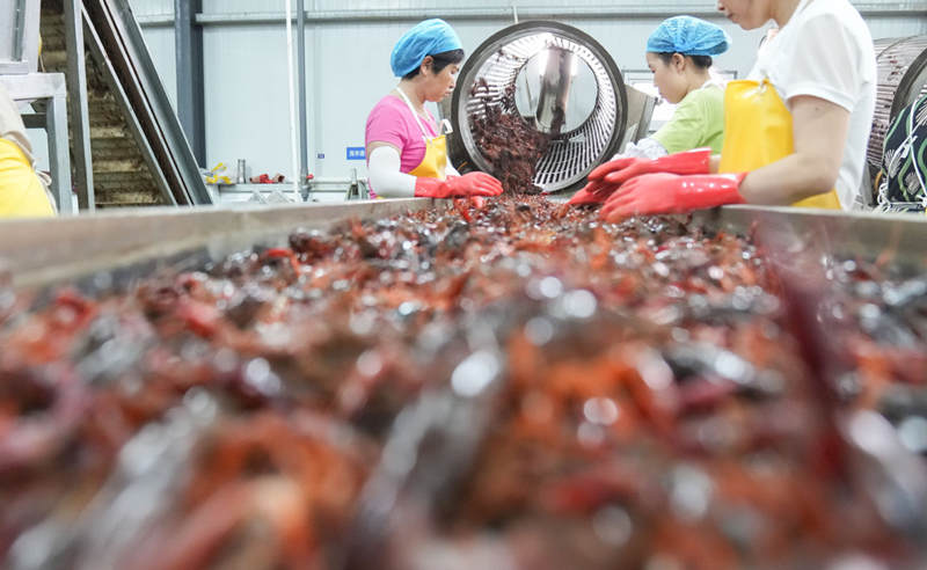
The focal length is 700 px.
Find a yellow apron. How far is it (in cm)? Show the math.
Location: (760, 133)
Edge pixels: (728, 83), (810, 206)
Span in pixels = √((810 - 728)² + (206 - 83)²) = 148 px
True span ≈ 33.5 cm
Depth = focal length · true span / span in pixels = 700 · 33.5 / 148 = 158.4 cm
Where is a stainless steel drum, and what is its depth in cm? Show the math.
Location: (544, 97)
Edge pixels: (465, 67), (622, 128)
Span in pixels = √((622 - 465)² + (128 - 67)²) = 168 px
True span ≈ 69.6 cm
Depth = focal length · true span / span in pixels = 700 · 69.6 / 168 = 290.0 cm
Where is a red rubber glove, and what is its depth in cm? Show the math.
Location: (672, 195)
Edge pixels: (605, 203), (739, 185)
Span in pixels = √((739 - 605)² + (203 - 185)²) = 135 px
True span ≈ 28.0 cm
Depth = focal length · true span / span in pixels = 700 · 28.0 / 135 = 145.2 cm
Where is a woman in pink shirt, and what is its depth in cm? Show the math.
Location: (415, 128)
Edge pixels: (420, 195), (424, 21)
Span in pixels = √((424 - 420)² + (195 - 21)²) = 174 px
True span ≈ 59.3 cm
Depth = focal length · true span / span in pixels = 700 · 59.3 / 174 = 238.6 cm
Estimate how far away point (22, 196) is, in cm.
154.8
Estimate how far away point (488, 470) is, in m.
0.555
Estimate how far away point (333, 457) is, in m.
0.557
